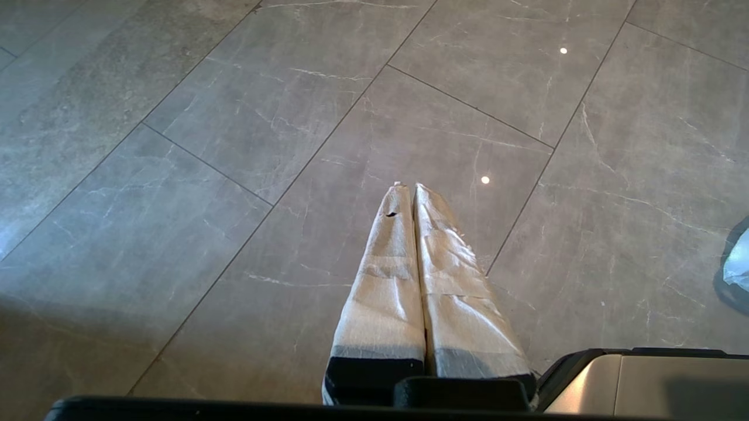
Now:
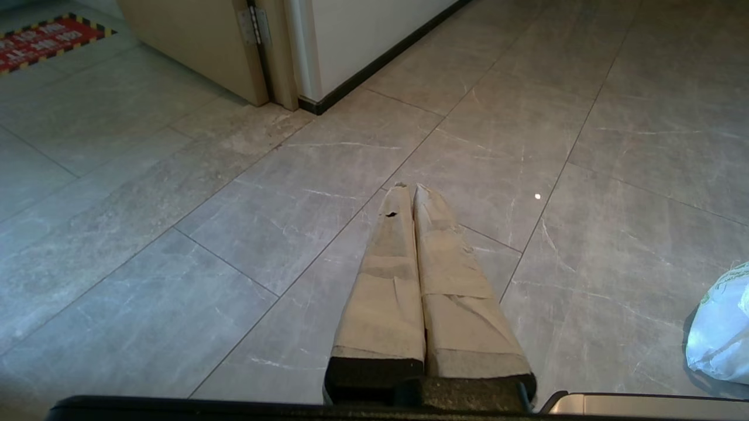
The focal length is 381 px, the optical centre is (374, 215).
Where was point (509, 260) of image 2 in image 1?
[538, 158]
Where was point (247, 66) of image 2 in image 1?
out of view
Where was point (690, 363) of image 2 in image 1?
[726, 277]
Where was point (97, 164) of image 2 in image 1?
[34, 38]
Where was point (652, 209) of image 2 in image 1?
[724, 87]
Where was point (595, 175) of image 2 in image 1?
[659, 40]
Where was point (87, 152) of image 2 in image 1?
[17, 20]
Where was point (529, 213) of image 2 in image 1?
[567, 96]
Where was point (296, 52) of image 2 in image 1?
out of view
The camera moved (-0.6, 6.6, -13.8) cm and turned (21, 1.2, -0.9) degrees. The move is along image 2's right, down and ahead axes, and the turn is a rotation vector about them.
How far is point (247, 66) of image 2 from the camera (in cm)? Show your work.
In image 1: out of view, so can't triangulate
Depth by eye ~ 122.0 cm
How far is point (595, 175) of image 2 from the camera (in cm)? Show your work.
In image 1: (659, 40)
Lens distortion: small
Corrected for the turn = (659, 40) rotated by (-21, -1.2, 0.9) degrees = (624, 196)
Parallax in x = 624 - 595 = 29 px
Pixels from centre = 624 - 374 = 250 px
Depth = (focal length * move right - pixels from centre * move ahead) / parallax = (381 * (-0.6) - 250 * (-13.8)) / 29 = (-228.6 - (-3450)) / 29 = 3221.4 / 29 = 111.1 cm
